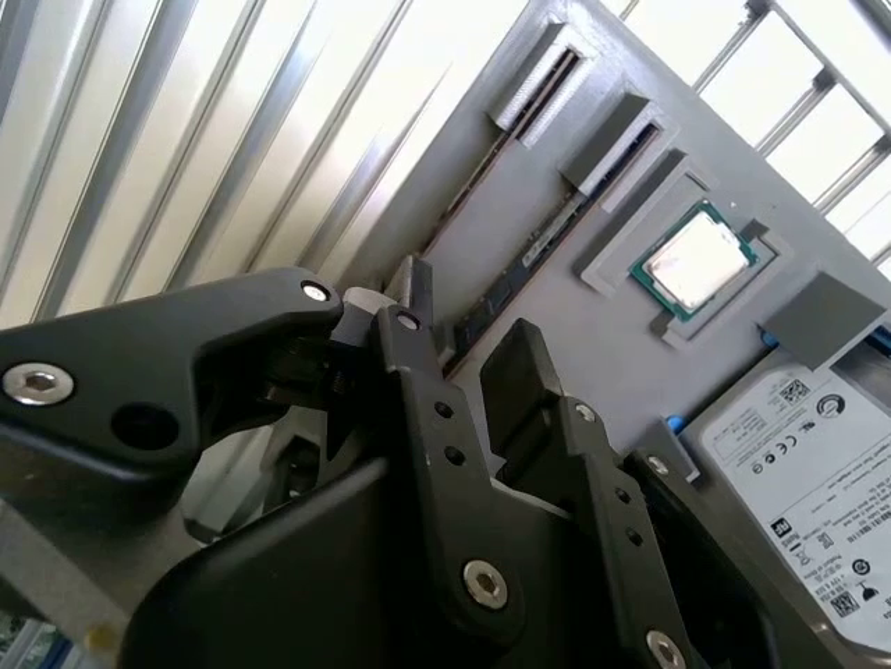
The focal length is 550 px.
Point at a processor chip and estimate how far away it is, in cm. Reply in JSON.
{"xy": [700, 257], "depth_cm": 21.0}
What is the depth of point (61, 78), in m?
0.19
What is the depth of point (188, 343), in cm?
7.8
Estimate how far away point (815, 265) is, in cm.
22.5
